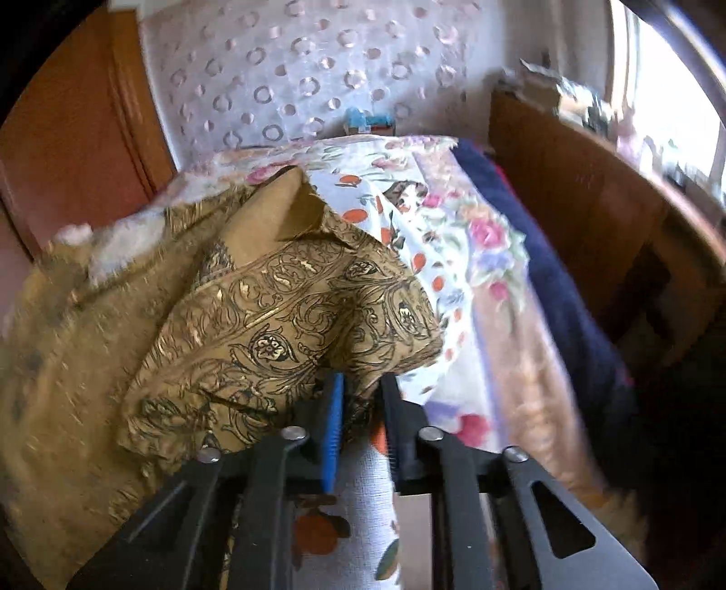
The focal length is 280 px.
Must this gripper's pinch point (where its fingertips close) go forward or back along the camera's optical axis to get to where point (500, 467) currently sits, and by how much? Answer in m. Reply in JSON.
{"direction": "back", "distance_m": 0.067}

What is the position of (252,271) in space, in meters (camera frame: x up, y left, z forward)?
(0.023, 0.061, 0.152)

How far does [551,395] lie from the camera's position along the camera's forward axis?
348mm

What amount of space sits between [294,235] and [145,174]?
141.5 cm

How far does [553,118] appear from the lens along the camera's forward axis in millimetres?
820

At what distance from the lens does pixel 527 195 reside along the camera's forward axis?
1.217 metres

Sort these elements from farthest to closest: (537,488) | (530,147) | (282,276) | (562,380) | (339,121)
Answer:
(339,121), (530,147), (562,380), (282,276), (537,488)

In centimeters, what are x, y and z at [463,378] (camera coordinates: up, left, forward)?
(-9.2, -14.5, 36.9)

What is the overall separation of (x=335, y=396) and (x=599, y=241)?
1181 millimetres

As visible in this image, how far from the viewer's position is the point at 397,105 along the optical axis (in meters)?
1.481

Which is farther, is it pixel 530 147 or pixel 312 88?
pixel 312 88

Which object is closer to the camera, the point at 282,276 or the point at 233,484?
the point at 233,484

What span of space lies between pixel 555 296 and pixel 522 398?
24.2cm

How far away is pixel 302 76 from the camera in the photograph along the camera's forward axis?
1.323 metres

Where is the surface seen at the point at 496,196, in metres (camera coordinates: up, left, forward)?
(0.329, -0.389, 0.693)

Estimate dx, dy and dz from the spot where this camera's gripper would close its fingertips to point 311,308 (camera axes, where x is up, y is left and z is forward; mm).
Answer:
(38, 25, 11)

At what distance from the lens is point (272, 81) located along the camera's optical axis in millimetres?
1329

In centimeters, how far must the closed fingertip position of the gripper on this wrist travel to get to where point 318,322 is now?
3.8

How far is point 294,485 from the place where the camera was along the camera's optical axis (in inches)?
2.42

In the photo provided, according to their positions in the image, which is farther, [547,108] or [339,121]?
[339,121]

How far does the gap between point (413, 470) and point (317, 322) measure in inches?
3.42

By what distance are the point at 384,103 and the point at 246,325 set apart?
192.6 centimetres

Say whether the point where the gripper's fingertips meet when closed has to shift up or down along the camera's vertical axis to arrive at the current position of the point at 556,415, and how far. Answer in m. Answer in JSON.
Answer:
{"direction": "down", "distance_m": 0.115}

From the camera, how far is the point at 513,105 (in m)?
1.089

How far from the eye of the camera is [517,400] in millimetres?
351

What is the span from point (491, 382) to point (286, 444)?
0.375 meters

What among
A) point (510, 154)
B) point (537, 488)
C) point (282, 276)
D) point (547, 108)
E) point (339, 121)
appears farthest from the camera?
point (339, 121)
